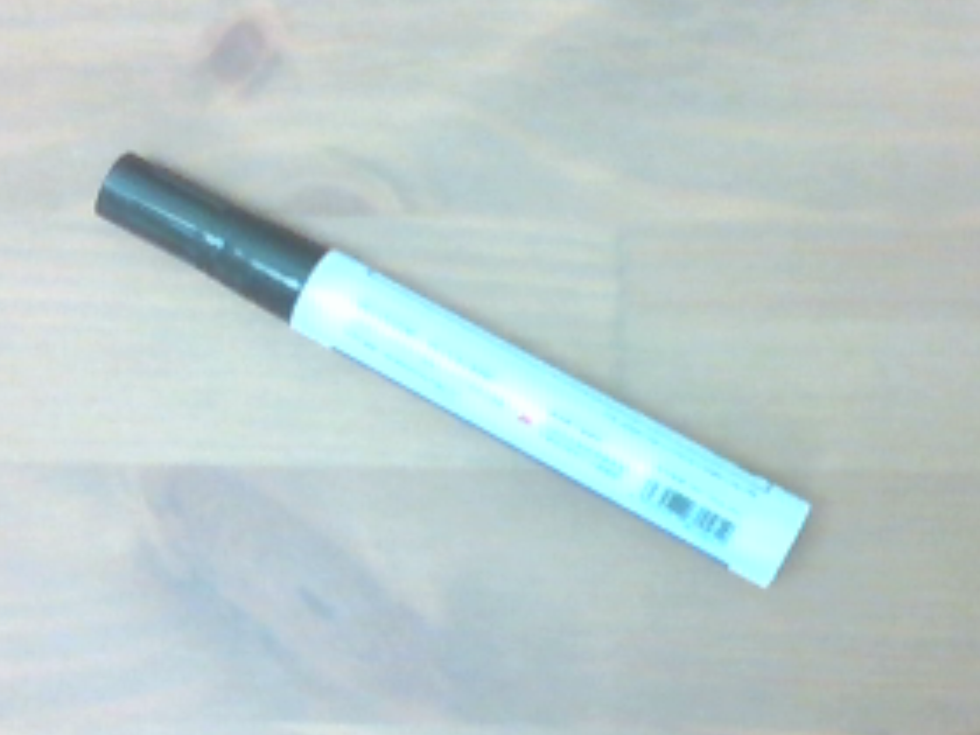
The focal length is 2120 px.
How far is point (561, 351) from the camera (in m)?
0.369
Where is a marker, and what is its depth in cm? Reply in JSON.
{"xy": [453, 369], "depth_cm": 35.4}
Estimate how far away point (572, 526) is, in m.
0.368
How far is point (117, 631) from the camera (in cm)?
36.8
